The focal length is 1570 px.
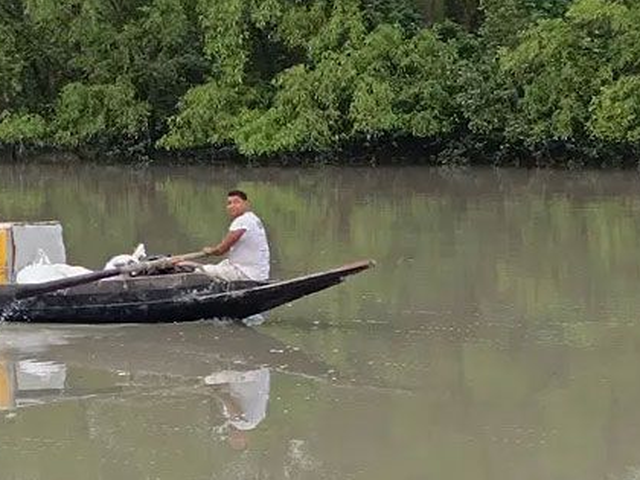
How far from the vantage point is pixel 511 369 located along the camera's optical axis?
11.0 metres

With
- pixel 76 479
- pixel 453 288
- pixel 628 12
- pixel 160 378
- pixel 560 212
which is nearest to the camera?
pixel 76 479

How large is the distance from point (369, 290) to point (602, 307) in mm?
2125

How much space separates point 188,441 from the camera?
8878mm

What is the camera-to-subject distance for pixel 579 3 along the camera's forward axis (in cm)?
2946

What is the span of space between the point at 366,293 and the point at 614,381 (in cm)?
404

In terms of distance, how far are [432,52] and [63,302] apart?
65.6 ft

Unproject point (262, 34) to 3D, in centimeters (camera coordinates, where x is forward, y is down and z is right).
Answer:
(3196, -415, -116)

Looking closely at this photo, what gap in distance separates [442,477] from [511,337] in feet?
13.7

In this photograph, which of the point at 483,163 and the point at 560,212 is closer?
the point at 560,212

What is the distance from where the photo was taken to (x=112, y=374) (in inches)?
417

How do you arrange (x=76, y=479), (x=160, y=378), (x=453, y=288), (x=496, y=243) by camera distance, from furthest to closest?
1. (x=496, y=243)
2. (x=453, y=288)
3. (x=160, y=378)
4. (x=76, y=479)

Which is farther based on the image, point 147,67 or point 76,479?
point 147,67

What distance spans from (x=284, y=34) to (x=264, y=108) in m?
1.58

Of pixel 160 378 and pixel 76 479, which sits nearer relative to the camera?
pixel 76 479

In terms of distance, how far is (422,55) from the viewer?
30749 millimetres

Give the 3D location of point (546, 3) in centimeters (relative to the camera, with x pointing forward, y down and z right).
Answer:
(3052, -449, 430)

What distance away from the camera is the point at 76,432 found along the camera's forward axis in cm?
900

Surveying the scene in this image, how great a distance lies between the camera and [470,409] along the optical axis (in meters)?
9.70

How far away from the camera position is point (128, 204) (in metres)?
23.3

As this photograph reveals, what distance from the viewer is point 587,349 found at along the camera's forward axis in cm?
1171

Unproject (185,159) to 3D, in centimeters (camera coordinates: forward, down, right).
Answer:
(3279, -168, -281)

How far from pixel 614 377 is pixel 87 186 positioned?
17255mm
